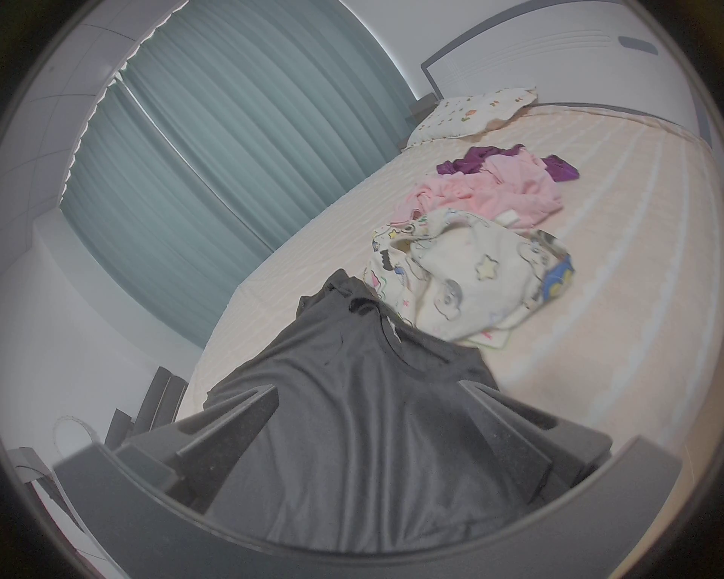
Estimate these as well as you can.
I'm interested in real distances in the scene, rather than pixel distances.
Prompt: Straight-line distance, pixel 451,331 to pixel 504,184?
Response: My estimate is 9.7 inches.

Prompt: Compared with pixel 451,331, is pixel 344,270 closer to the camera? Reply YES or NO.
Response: NO

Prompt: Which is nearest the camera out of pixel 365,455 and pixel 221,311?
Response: The closer one is pixel 365,455.

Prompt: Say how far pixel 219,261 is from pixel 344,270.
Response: ~65.1 inches

